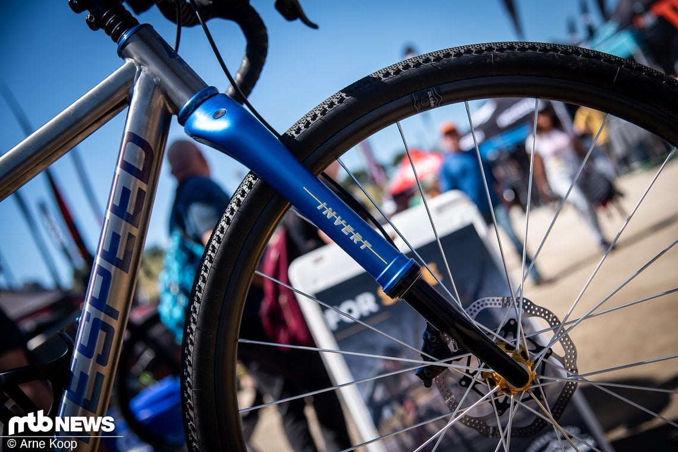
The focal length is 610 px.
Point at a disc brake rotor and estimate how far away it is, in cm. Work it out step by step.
Position in the image: (527, 356)
Endpoints: (479, 431), (549, 310)
Span in the image = √((549 − 479)² + (431 − 310)²) = 140 px
Actual span ≈ 16.1 cm
Distance from the camera = focal length × actual span / span in the image = 610 × 16.1 / 140 = 70.2 cm
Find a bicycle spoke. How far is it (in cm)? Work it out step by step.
Position in the image: (526, 223)
Endpoints: (526, 349), (536, 97)
Span in the image = √((536 − 526)² + (349 − 97)²) = 252 px
Actual span ≈ 27.8 cm
Distance from the camera = focal length × actual span / span in the image = 610 × 27.8 / 252 = 67.3 cm
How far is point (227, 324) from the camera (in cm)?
63.8
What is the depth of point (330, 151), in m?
0.636
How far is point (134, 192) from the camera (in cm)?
64.7
